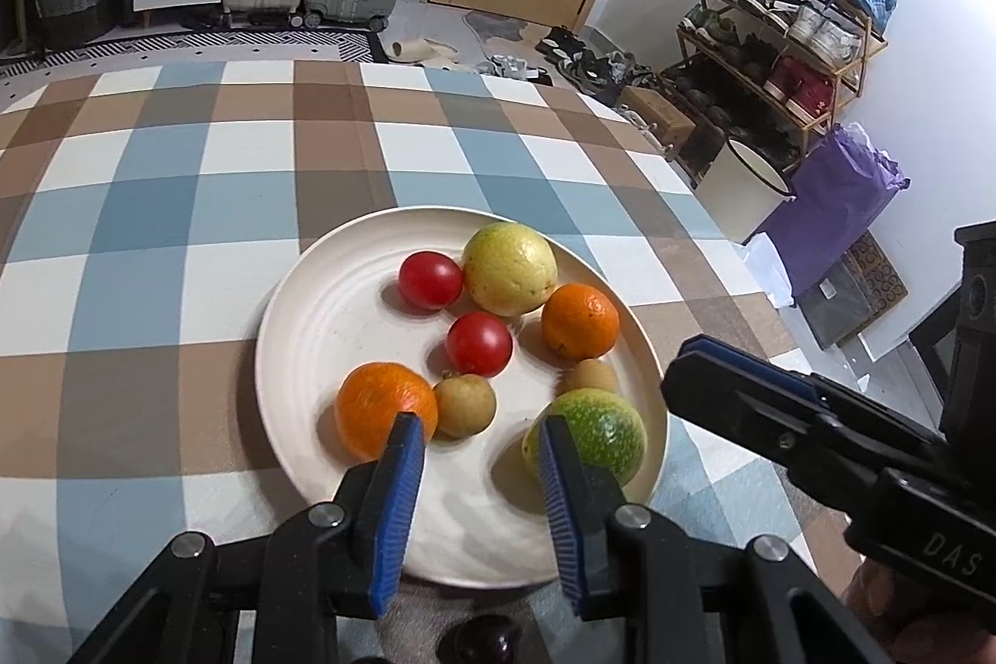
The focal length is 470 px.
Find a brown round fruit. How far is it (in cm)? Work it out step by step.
Location: (464, 397)
Edge pixels: (462, 375), (469, 435)
Size in pixels = √((469 − 462)² + (435 − 375)²) = 60 px
Physical size ≈ 2.5 cm
Distance from the camera = focal length × physical size / size in pixels = 470 × 2.5 / 60 = 19.6 cm
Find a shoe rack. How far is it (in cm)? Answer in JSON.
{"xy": [851, 76], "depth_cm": 97.6}
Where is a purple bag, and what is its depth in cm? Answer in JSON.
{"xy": [846, 182], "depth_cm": 95.1}
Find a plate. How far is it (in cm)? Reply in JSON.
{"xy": [337, 312], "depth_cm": 21.7}
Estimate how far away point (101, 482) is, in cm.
13.3
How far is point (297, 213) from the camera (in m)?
0.26
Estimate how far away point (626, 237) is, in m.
0.35
